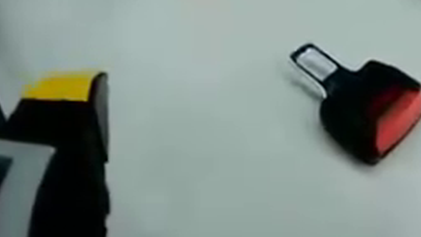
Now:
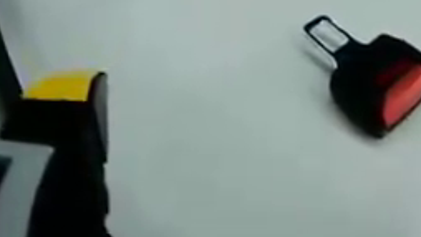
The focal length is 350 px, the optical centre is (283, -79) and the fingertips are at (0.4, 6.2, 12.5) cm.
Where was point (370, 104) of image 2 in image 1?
[362, 132]
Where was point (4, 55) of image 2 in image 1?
out of view
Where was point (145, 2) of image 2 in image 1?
[127, 31]
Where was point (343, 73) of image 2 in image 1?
[333, 102]
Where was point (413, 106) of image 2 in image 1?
[405, 133]
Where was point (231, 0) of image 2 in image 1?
[214, 29]
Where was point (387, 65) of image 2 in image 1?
[377, 92]
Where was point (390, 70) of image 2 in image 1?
[381, 97]
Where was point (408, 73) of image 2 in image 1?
[399, 100]
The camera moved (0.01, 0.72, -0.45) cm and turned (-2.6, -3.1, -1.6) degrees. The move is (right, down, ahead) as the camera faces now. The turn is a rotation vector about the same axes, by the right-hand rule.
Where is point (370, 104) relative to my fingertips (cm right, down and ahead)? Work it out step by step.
Same point in image 1: (362, 132)
Lens distortion: too large to triangulate
Depth ≈ 15.6 cm
Right of the camera ≈ 4.4 cm
Down from the camera ≈ 9.3 cm
Offset = (right, down, depth) − fingertips = (4.4, 9.3, 15.6) − (0.4, 6.2, 12.5) = (4.0, 3.1, 3.1) cm
Between the fingers? no
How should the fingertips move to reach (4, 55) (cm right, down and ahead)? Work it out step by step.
Same point in image 1: out of view, so can't triangulate
Depth ≈ 19.7 cm
Right of the camera ≈ -22.3 cm
Down from the camera ≈ 10.7 cm
Offset = (right, down, depth) − fingertips = (-22.3, 10.7, 19.7) − (0.4, 6.2, 12.5) = (-22.7, 4.5, 7.2) cm
Between the fingers? no
